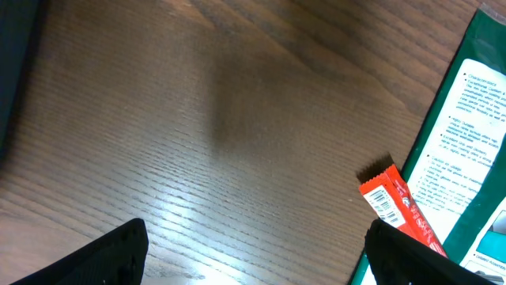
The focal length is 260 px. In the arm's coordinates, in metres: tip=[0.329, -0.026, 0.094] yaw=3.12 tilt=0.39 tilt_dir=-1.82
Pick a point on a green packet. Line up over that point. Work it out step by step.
Green packet: pixel (454, 170)
Where the gripper would land: (241, 176)
Error right in the picture ≈ 0.163 m
Error up in the picture ≈ 0.007 m
Picture right, in the arm's axes = (cos(yaw), sin(yaw)) = (cos(3.12), sin(3.12)) = (-1.000, 0.022)
Picture up, in the arm's axes = (-sin(yaw), cos(yaw)) = (-0.022, -1.000)
Move = error right · picture right + error up · picture up = 0.163 · (-1.000, 0.022) + 0.007 · (-0.022, -1.000) = (-0.163, -0.003) m
Goal = tip + move = (0.329, -0.026) + (-0.163, -0.003) = (0.166, -0.029) m
Distance to move = √((-0.163)² + (-0.003)²) = 0.163 m
Lined up already (within 0.02 m)? 0.163 ≥ 0.02, so no
